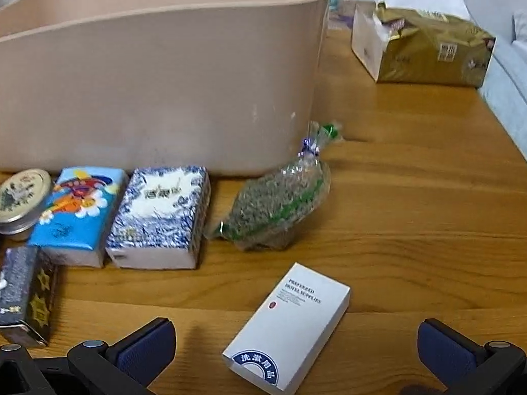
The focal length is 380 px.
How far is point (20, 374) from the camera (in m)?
0.067
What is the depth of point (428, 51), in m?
0.330
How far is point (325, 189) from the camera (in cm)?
19.8
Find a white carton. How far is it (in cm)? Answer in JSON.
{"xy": [290, 329], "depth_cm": 16.1}
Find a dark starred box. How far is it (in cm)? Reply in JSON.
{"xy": [26, 294], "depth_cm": 15.1}
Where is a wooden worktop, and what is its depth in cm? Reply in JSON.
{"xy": [407, 192], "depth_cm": 24.8}
